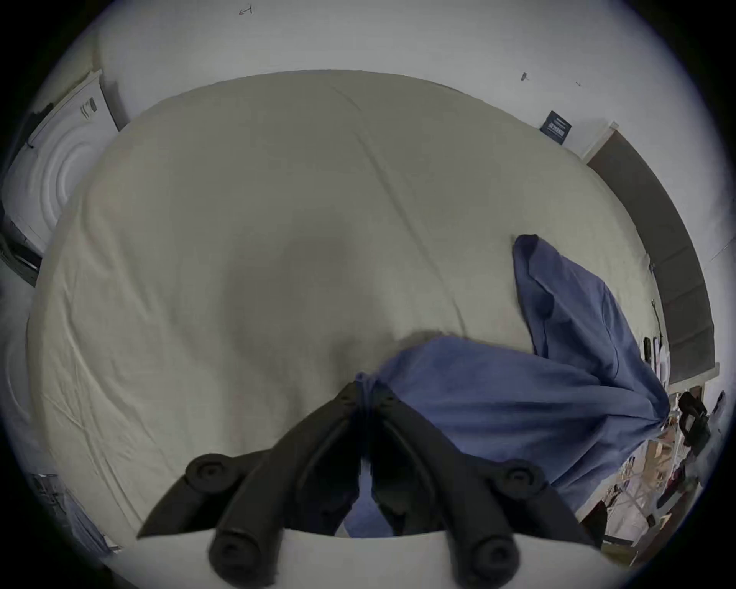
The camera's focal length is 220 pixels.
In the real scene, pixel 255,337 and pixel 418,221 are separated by 16.1 centimetres, point to point.
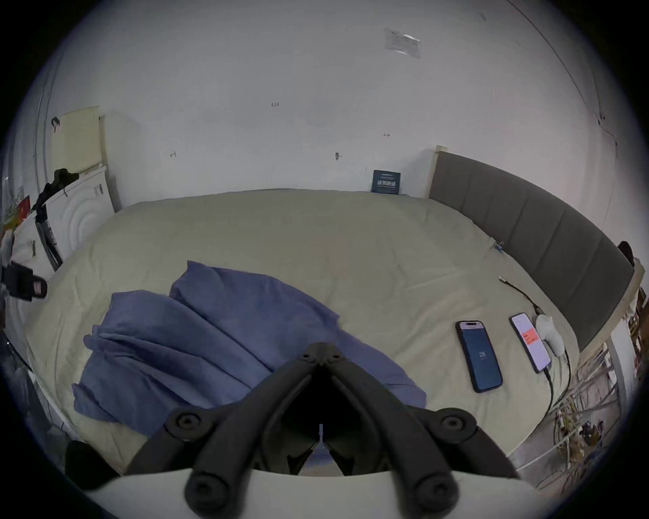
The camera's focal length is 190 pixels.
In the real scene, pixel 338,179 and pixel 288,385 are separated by 109.6 centimetres, point to point.
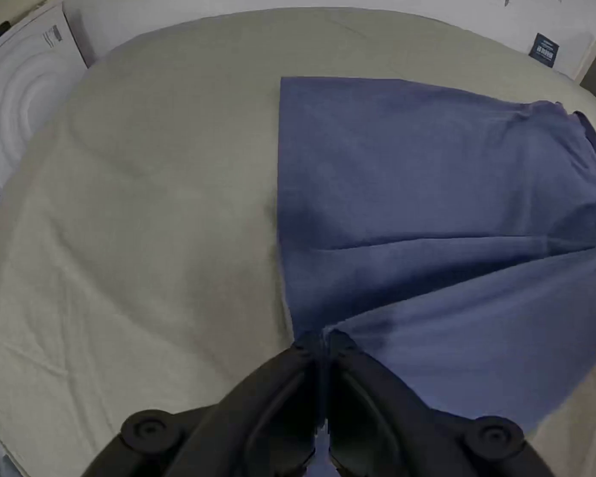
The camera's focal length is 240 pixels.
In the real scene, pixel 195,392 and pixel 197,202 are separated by 13.4 centimetres, point to point.
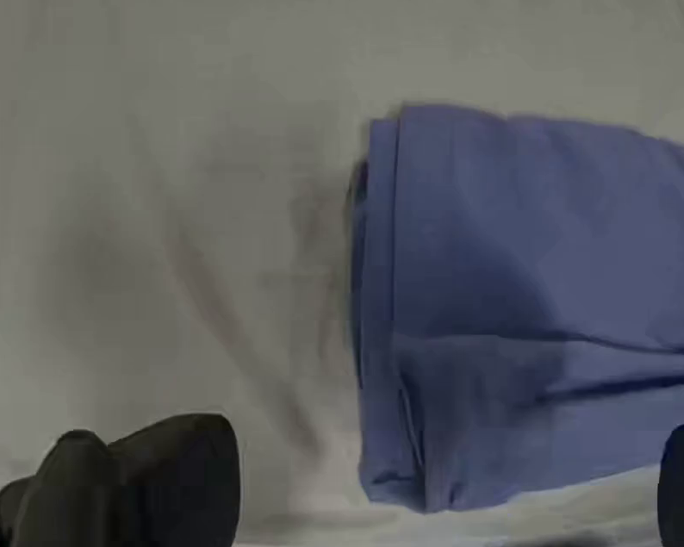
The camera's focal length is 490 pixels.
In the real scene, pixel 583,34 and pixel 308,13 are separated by 15.3 centimetres, point to point.
